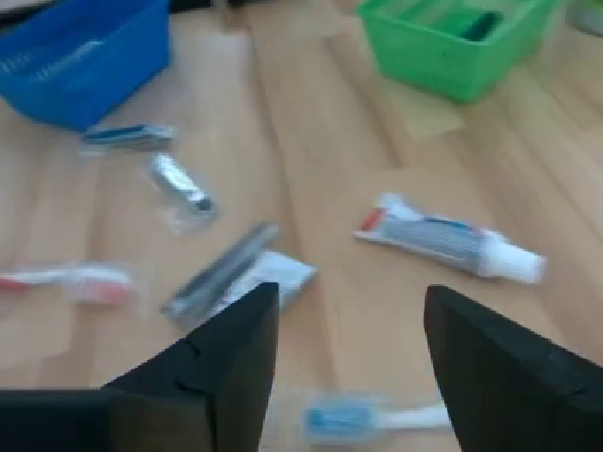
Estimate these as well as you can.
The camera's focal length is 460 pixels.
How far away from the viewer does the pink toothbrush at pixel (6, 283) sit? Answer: 288mm
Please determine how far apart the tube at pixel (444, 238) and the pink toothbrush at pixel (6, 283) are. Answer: 264mm
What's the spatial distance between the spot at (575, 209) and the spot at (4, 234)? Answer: 374mm
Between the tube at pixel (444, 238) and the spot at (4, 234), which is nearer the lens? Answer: the tube at pixel (444, 238)
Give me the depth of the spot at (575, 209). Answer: 262mm
